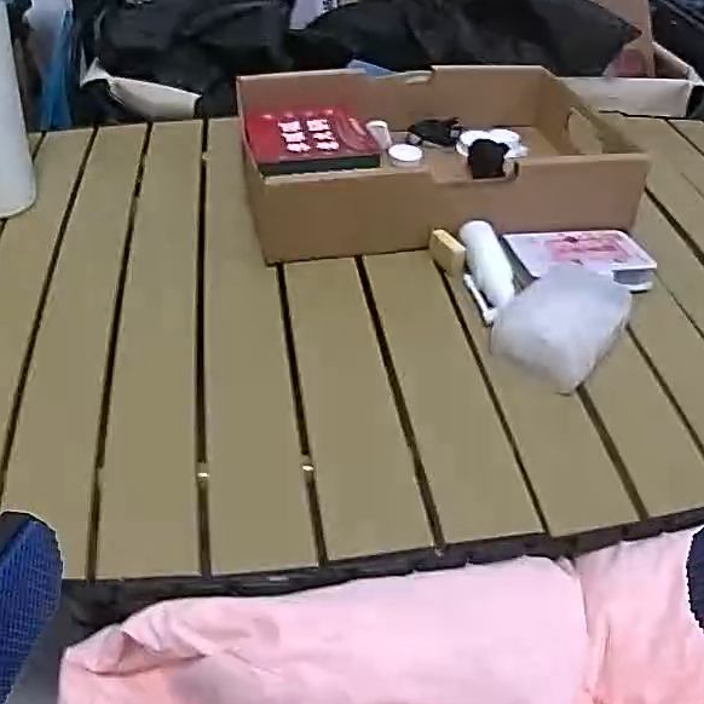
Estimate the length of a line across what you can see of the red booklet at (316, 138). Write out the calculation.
True span ≈ 10.4 cm
Edges: (247, 144), (372, 135)
Span in the image = sqrt((372 - 247)^2 + (144 - 135)^2) = 125 px
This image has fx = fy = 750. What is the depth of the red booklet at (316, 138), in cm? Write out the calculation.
Depth = focal length * true span / span in the image = 750 * 10.4 / 125 = 62.4 cm
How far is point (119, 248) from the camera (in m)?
0.54
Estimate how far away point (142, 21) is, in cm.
77.8
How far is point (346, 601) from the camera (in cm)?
30.3
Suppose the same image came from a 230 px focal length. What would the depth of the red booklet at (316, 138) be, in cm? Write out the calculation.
Depth = focal length * true span / span in the image = 230 * 10.4 / 125 = 19.1 cm
